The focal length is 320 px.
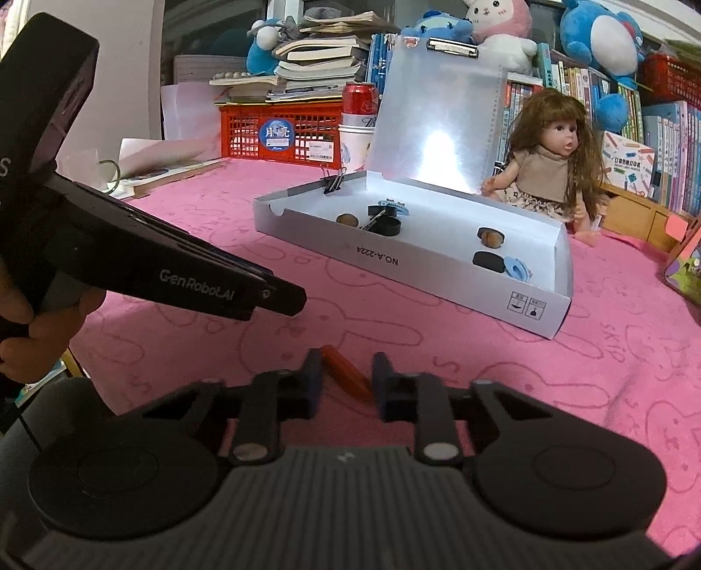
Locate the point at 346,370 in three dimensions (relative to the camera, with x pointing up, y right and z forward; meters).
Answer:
(-0.046, 0.000, 0.163)

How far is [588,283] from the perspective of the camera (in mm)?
285

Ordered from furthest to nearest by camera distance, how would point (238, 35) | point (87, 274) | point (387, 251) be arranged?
point (238, 35), point (387, 251), point (87, 274)

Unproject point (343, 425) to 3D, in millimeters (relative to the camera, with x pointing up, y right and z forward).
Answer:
(-69, -1, 144)

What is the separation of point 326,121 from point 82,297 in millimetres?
620

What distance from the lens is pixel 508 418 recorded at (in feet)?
0.212

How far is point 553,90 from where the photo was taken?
14.75 inches

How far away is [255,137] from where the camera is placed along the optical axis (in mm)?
722

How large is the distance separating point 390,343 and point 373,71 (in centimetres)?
57.3

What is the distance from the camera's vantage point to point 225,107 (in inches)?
28.10

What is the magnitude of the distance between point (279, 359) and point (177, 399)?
0.106 metres

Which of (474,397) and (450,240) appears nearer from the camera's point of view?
(474,397)

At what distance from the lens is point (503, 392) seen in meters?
0.079

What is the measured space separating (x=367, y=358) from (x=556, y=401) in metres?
0.119

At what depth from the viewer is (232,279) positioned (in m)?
0.115

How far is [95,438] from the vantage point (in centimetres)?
4.8

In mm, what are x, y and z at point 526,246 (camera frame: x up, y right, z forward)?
(39, 212, 341)

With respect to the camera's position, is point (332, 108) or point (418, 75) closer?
point (418, 75)

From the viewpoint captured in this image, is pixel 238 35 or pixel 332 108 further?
pixel 238 35

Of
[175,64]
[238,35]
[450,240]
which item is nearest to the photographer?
[450,240]

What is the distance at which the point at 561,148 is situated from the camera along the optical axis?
0.391 m

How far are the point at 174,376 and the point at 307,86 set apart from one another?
0.629m

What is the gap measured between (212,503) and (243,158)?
0.836 m
